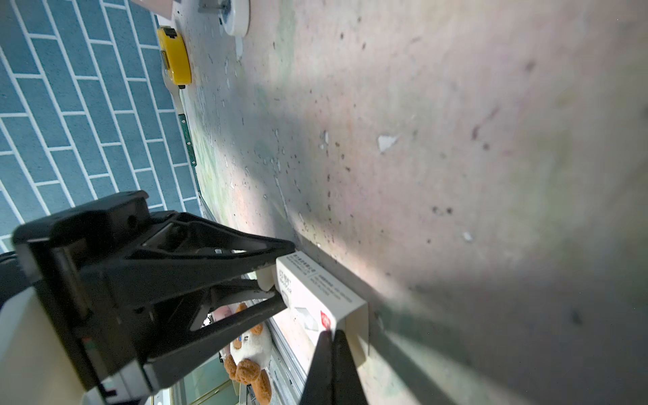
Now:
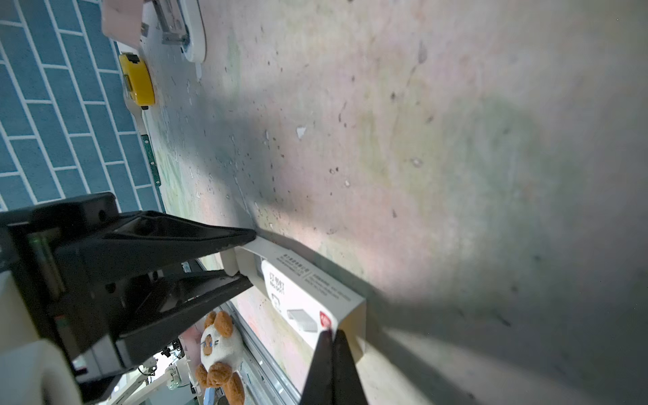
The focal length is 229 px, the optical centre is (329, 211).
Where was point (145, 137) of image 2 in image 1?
[182, 116]
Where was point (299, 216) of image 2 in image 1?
[364, 251]
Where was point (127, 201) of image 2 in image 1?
[165, 179]
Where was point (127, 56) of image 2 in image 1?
[164, 30]
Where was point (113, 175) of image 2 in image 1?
[153, 152]
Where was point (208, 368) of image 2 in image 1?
[236, 362]
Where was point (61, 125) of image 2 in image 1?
[108, 102]
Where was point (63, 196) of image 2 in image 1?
[109, 171]
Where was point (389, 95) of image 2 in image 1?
[642, 106]
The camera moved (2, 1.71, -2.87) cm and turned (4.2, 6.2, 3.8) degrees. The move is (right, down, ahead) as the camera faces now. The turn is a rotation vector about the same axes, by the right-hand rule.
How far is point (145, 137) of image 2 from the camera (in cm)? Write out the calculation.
Same point in image 1: (182, 116)
Lens distortion: small
Corrected for the turn = (182, 116) rotated by (-4.2, -6.2, -3.8) degrees = (143, 140)
Disparity in y = 140 - 137 = 3 px, too small to triangulate
Depth ≈ 45.4 cm
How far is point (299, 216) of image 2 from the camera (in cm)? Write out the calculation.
Same point in image 1: (364, 251)
Lens distortion: small
Corrected for the turn = (364, 251) rotated by (-4.2, -6.2, -3.8) degrees = (342, 266)
Disparity in y = 266 - 216 = 50 px
Pixels from centre = 266 - 211 = 55 px
Depth = (focal length · move down - pixels from centre · move ahead) / disparity = (229 · 1.71 - 55 · (-2.87)) / 50 = (391.59 - (-157.85)) / 50 = 549.44 / 50 = 11.0 cm
